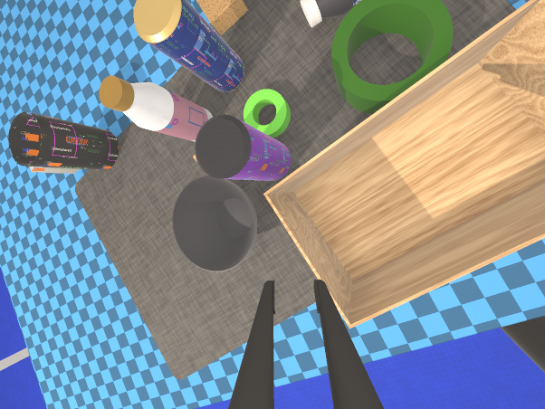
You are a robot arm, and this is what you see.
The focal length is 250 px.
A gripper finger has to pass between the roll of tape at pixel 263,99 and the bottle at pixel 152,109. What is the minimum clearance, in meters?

Approximately 0.06 m.

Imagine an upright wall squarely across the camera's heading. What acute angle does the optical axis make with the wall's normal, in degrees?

Approximately 70°.

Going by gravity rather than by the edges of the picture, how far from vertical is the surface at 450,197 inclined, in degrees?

Approximately 90°.

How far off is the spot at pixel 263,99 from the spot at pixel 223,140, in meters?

Approximately 0.14 m.

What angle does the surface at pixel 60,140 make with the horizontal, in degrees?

Approximately 90°.

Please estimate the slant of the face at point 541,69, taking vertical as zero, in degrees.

Approximately 0°.

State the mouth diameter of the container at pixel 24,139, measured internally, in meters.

Approximately 0.07 m.

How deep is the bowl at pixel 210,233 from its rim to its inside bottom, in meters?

Approximately 0.05 m.

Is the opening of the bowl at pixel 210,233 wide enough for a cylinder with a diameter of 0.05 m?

Yes.

